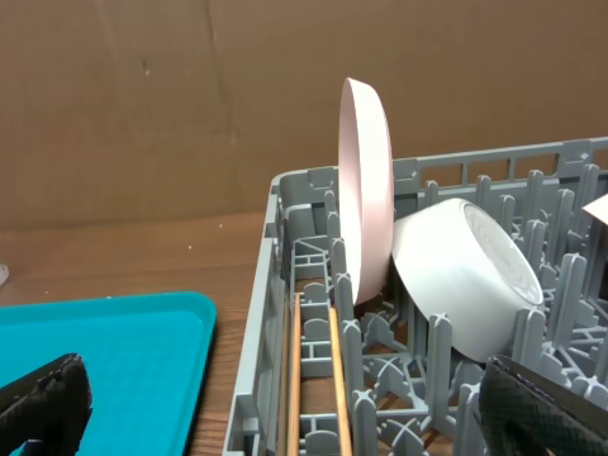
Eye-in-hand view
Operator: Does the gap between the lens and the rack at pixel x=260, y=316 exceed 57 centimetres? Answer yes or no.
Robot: No
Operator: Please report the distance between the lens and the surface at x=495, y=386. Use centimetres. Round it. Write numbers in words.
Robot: Nine centimetres
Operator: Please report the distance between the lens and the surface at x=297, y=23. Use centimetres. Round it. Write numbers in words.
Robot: Fifty-two centimetres
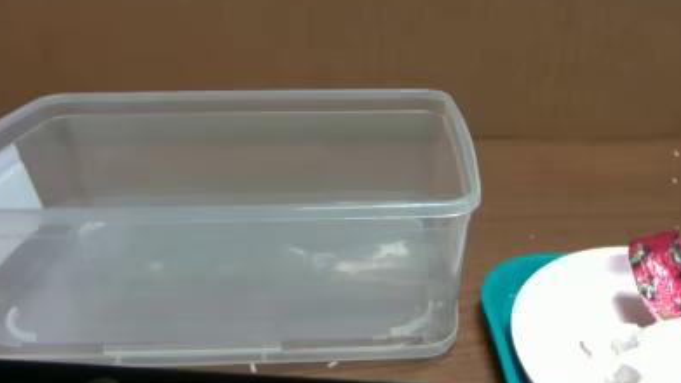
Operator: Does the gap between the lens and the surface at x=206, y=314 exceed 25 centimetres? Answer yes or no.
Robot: Yes
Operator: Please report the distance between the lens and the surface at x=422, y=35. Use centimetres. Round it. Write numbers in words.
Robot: Fifty-seven centimetres
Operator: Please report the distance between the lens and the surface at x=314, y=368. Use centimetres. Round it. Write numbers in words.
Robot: Thirty-three centimetres
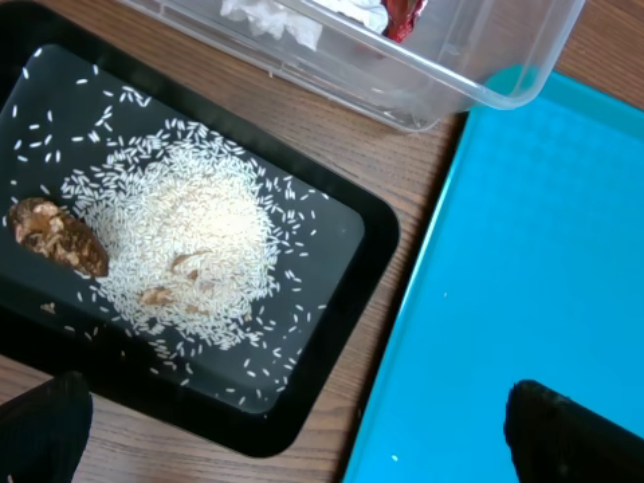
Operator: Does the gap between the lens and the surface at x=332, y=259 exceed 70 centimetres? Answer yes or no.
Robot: No
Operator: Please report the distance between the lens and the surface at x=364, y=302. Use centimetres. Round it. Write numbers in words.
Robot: Twenty-nine centimetres
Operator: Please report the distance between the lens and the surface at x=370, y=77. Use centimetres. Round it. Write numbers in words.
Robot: Twenty-eight centimetres
